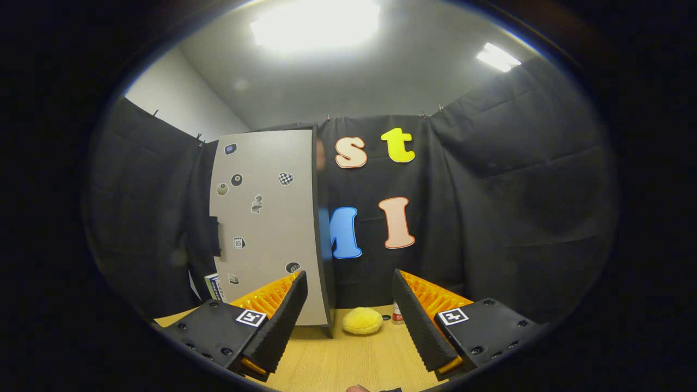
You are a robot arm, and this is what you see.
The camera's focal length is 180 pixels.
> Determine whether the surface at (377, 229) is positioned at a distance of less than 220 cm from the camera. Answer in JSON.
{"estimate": true}
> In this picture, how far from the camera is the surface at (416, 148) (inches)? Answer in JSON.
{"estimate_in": 43.1}
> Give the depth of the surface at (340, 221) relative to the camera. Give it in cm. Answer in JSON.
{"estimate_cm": 102.0}
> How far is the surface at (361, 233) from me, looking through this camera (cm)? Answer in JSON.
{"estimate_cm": 102.9}
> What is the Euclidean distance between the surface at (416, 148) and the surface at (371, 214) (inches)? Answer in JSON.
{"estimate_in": 23.3}
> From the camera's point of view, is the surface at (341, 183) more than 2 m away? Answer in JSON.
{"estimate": false}
